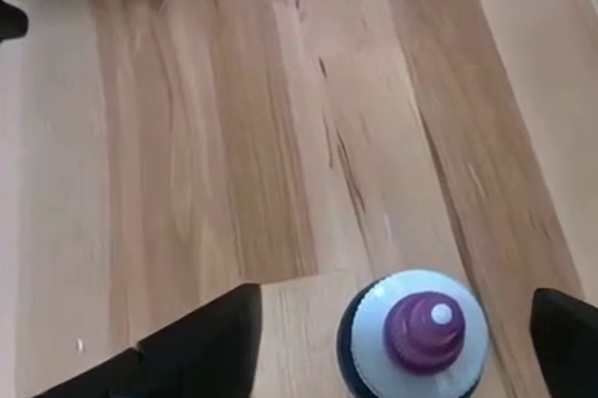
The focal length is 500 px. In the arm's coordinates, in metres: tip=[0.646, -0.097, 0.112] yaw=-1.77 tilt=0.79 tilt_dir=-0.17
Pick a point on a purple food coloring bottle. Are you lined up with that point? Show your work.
Purple food coloring bottle: pixel (414, 349)
Spot straight below the gripper: (408, 312)
Gap right in the picture ≈ 0.000 m
Gap up in the picture ≈ -0.010 m
Picture right, in the arm's axes = (cos(yaw), sin(yaw)) = (cos(-1.77), sin(-1.77)) = (-0.198, -0.980)
Picture up, in the arm's axes = (-sin(yaw), cos(yaw)) = (0.980, -0.198)
Move = gap right * picture right + gap up * picture up = 0.000 * (-0.198, -0.980) + (-0.010) * (0.980, -0.198) = (-0.010, 0.002) m
Goal = tip + move = (0.646, -0.097) + (-0.010, 0.002) = (0.636, -0.095) m
Distance to move = sqrt((-0.010)^2 + 0.002^2) = 0.010 m
Lined up (within 0.02 m)? 0.010 < 0.02, so yes
